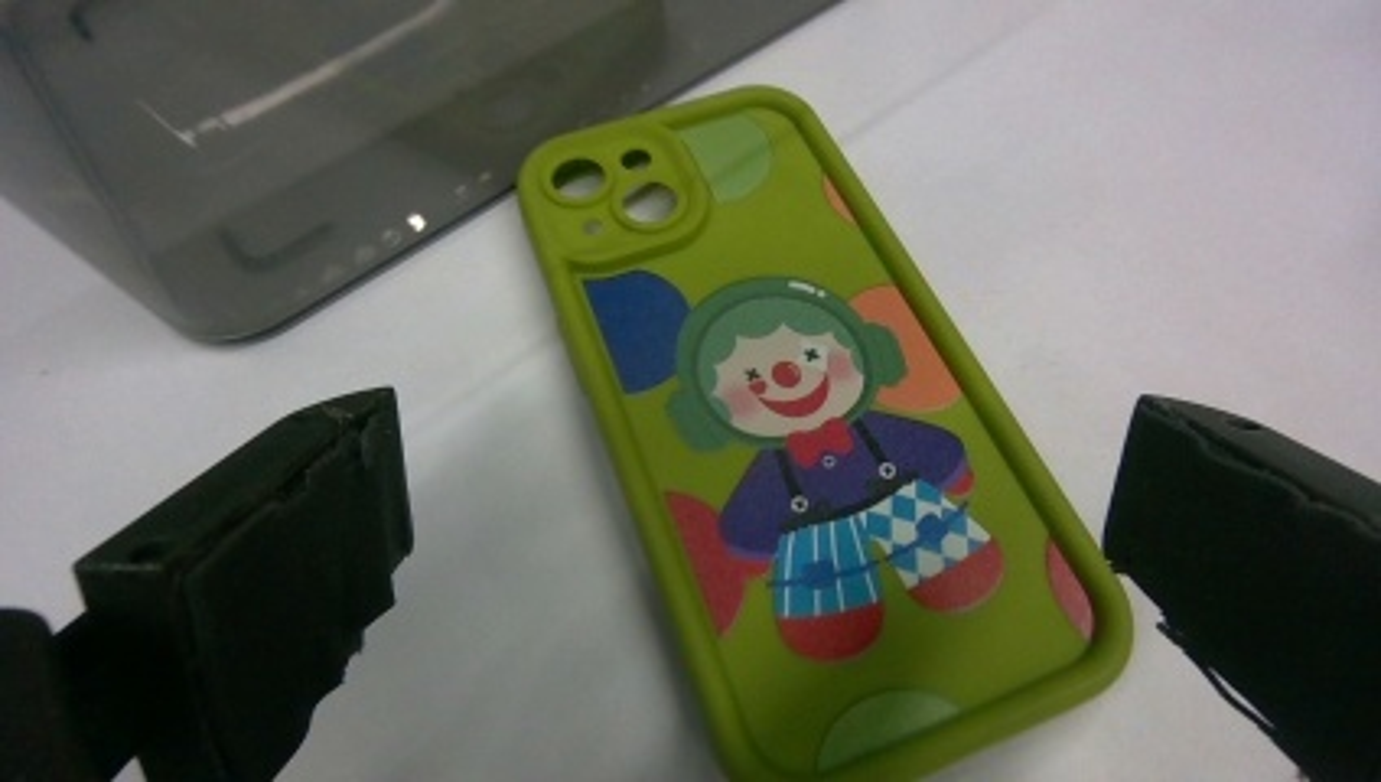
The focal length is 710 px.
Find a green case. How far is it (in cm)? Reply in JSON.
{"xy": [894, 594], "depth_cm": 12.3}
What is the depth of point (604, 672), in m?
0.128
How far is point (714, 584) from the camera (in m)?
0.124
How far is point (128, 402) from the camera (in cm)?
15.3
